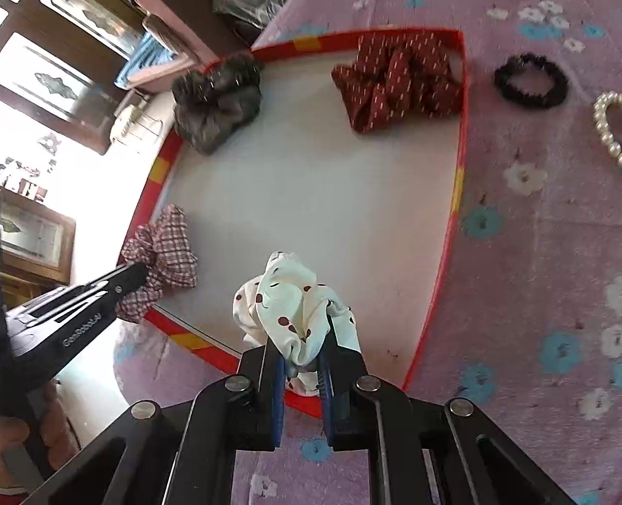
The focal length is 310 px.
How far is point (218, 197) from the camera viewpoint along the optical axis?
24.3 cm

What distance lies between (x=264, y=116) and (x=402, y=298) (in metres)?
0.189

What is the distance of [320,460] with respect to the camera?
0.153 m

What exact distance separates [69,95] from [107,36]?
2.572 ft

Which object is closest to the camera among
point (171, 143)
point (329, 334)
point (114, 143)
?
point (329, 334)

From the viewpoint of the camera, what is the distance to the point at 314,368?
10.0cm

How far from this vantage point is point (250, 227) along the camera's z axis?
8.61 inches

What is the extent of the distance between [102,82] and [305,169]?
3.537 m

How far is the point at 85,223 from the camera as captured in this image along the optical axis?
239.1cm

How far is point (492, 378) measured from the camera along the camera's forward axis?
12.9 centimetres

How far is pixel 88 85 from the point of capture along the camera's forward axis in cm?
221.8

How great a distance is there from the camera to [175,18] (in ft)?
3.755

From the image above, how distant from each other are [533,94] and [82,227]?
332.4 cm

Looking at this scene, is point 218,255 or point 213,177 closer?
point 218,255

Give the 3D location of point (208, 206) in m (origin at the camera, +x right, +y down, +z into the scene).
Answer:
(-0.086, -0.039, 0.245)

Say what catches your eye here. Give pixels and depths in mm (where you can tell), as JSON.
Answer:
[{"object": "grey scrunchie", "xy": [217, 101], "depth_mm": 229}, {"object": "shallow red-rimmed tray", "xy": [455, 179], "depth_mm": 141}, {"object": "black hair tie", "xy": [531, 80]}, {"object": "red-and-white checked scrunchie", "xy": [168, 250], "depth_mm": 216}, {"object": "dark red dotted scrunchie", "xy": [401, 77], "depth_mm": 162}]

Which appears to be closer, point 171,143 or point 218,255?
point 218,255

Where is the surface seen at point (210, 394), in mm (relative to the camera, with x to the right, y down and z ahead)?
(-27, 39, 73)
